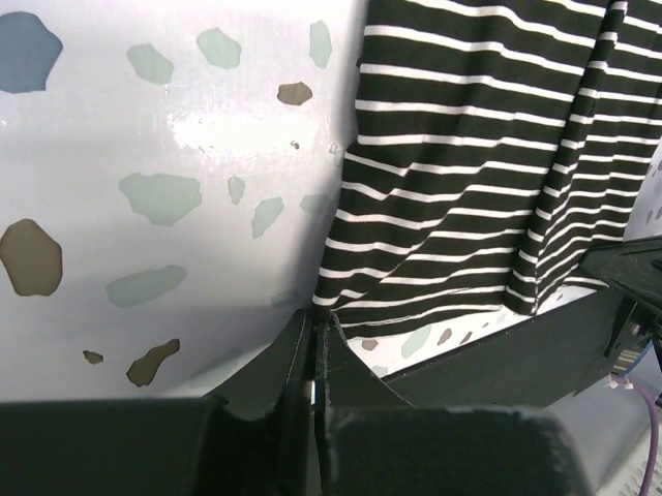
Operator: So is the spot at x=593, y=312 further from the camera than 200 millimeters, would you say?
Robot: yes
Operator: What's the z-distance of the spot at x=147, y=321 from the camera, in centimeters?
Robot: 11.8 centimeters
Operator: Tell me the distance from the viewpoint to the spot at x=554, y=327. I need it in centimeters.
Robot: 28.3 centimeters
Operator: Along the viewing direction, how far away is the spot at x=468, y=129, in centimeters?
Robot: 13.9 centimeters
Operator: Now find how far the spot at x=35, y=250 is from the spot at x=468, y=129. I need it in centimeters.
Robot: 13.2 centimeters
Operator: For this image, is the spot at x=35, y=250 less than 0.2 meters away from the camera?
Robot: yes
